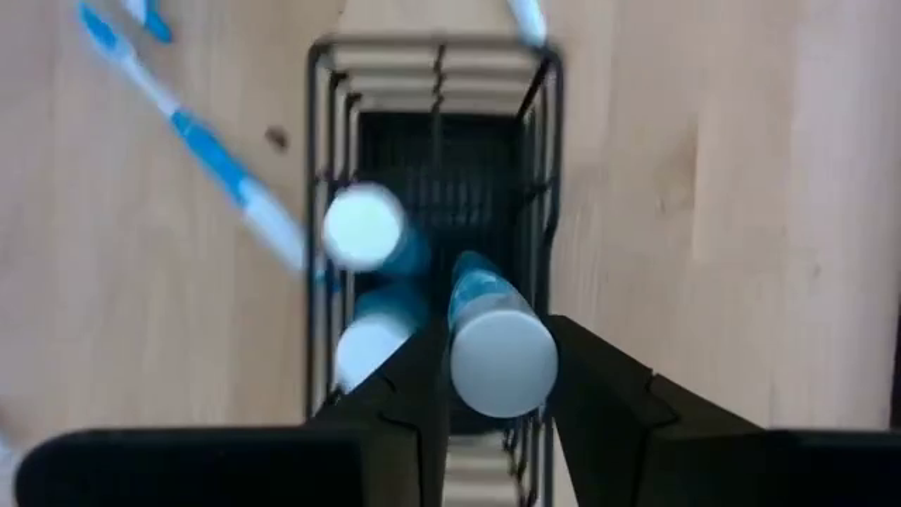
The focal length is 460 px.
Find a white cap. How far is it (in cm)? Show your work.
Pixel: (504, 347)
Edges: (503, 310), (503, 417)
Size in pixels = 417 - 310 = 107 px
True size ≈ 2.1 cm
Depth = focal length * true size / size in pixels = 460 * 2.1 / 107 = 9.0 cm
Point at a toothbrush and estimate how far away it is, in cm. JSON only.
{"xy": [271, 223], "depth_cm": 22.2}
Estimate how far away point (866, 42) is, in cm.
23.1
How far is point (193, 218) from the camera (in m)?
0.231
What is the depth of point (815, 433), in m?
0.035
